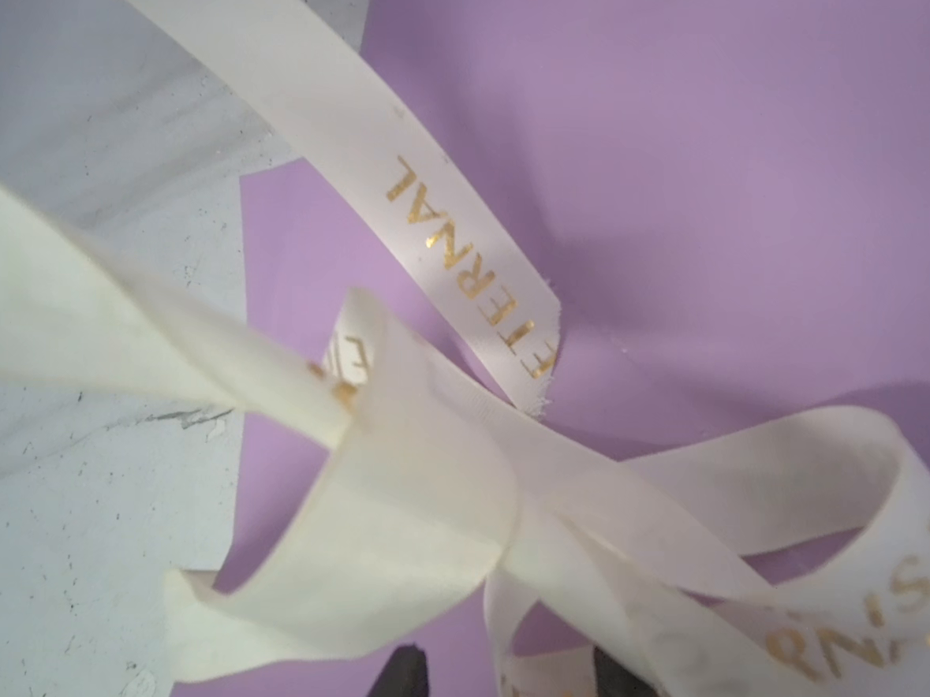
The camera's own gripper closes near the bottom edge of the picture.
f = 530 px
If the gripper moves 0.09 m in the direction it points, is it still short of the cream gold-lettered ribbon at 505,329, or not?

nope

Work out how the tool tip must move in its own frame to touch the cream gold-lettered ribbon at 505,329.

right 0.002 m, up 0.037 m and forward 0.058 m

